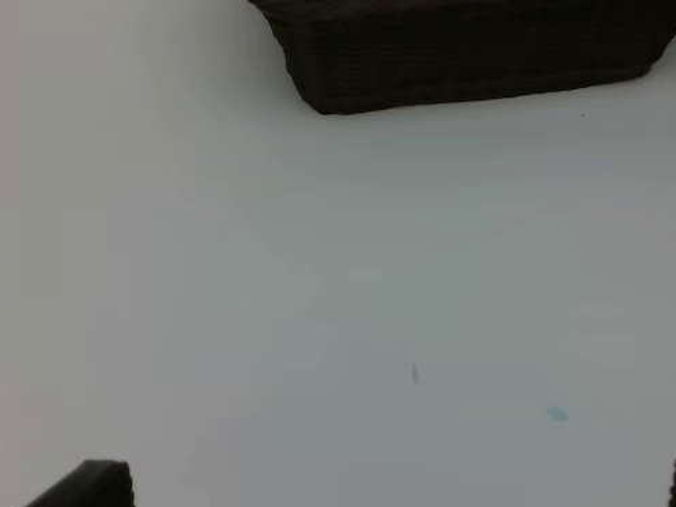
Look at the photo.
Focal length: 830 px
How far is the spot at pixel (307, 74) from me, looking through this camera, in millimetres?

It's roughly 514 mm from the lens.

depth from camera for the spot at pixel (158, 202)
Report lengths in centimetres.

About 50.3 cm from the camera.

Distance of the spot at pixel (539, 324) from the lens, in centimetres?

Looks like 44.6 cm.

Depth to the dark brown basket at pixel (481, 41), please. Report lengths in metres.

It's 0.504 m away.

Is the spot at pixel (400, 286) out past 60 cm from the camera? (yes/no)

no

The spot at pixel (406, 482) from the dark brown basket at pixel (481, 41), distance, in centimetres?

It comes to 26.7 cm.

